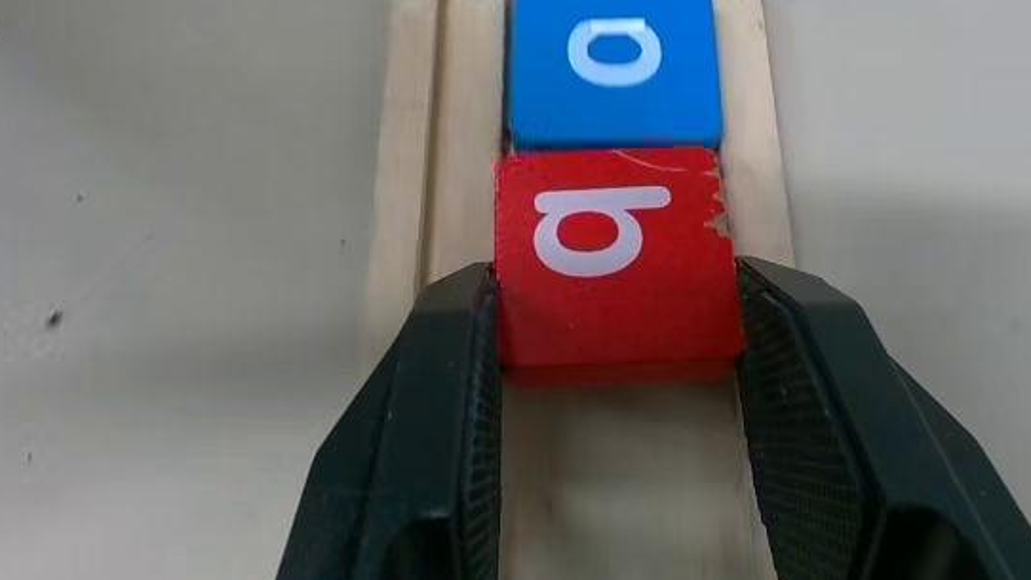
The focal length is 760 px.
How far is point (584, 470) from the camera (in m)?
0.099
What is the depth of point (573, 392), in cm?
10.2
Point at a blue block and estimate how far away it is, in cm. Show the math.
Position in the image: (613, 48)
Edges: (512, 58), (718, 58)
Span in the image = 718 − 512 = 206 px
True span ≈ 3.0 cm
Depth = focal length × true span ÷ span in the image = 760 × 3.0 ÷ 206 = 11.1 cm
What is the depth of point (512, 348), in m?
0.087
